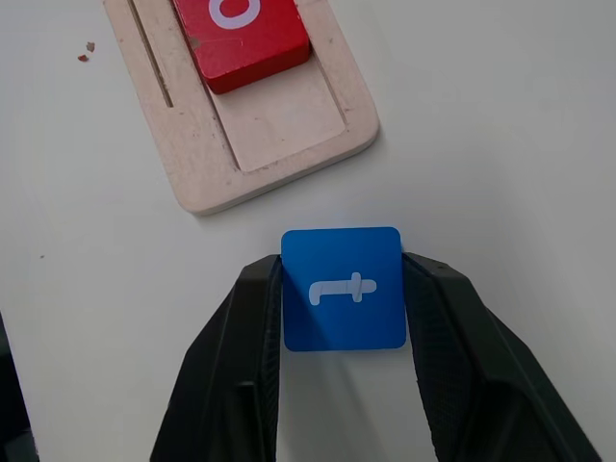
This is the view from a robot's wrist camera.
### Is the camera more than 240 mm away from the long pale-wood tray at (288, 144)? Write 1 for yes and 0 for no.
0

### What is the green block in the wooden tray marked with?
The block in the tray is red, not green; it has a pale ring-shaped letter.

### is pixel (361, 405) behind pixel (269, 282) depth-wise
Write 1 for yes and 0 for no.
1

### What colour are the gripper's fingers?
Black

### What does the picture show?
A black gripper is around a blue block marked with a pale letter, near a pale wooden tray holding a red block on a white surface.

